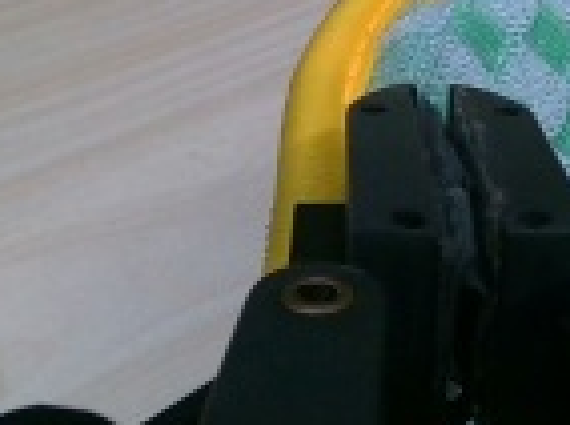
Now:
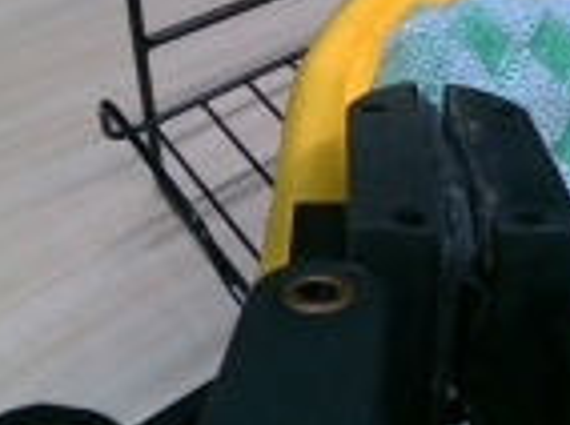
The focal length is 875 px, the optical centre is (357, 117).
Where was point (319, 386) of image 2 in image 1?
on the gripper
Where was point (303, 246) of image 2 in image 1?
on the gripper
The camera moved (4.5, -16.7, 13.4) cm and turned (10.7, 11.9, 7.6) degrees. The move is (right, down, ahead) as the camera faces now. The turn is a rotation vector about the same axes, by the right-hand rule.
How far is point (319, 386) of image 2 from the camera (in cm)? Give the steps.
Match in image 1: it moves with the camera, so can't triangulate
Depth by eye ≈ 6.2 cm
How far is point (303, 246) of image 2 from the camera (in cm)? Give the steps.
Match in image 1: it moves with the camera, so can't triangulate
Depth by eye ≈ 8.8 cm
